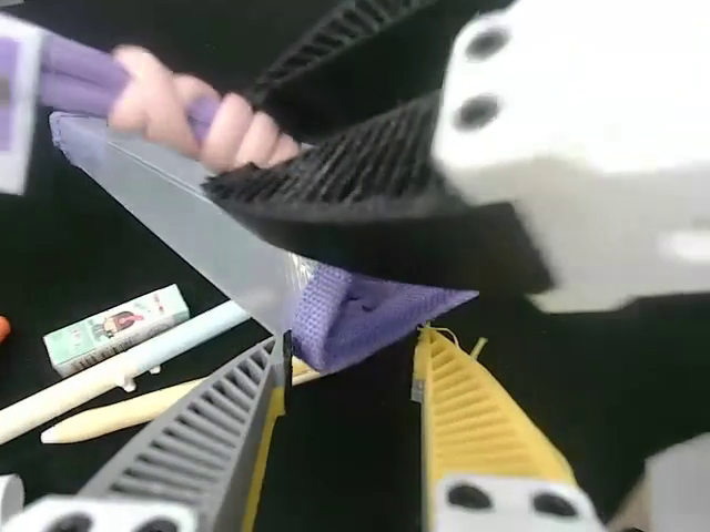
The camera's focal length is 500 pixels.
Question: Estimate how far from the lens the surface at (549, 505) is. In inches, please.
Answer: Close to 2.9 in.

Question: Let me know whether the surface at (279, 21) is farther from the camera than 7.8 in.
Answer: yep

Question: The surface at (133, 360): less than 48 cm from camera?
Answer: yep

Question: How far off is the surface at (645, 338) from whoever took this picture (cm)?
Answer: Its depth is about 27.8 cm.

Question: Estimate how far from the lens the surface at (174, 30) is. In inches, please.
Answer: 16.9 in from the camera.

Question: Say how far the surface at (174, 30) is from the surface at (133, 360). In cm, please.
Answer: About 31.9 cm, straight-line.

